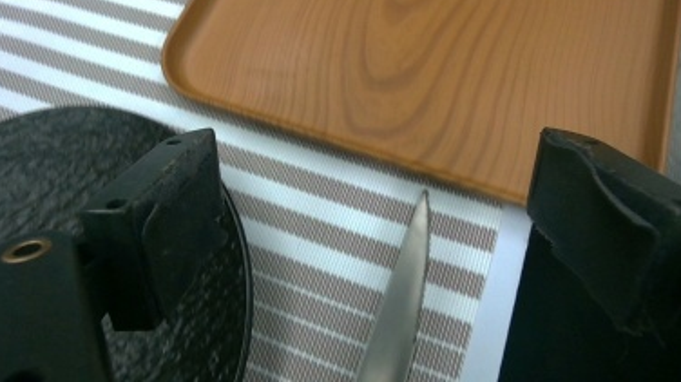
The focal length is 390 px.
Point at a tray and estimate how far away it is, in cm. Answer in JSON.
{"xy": [410, 53], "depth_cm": 22.5}
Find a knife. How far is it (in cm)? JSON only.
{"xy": [388, 353], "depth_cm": 16.9}
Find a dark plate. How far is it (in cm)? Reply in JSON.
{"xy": [44, 158], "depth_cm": 20.6}
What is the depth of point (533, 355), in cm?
17.2
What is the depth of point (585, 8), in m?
0.227
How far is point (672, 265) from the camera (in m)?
0.067
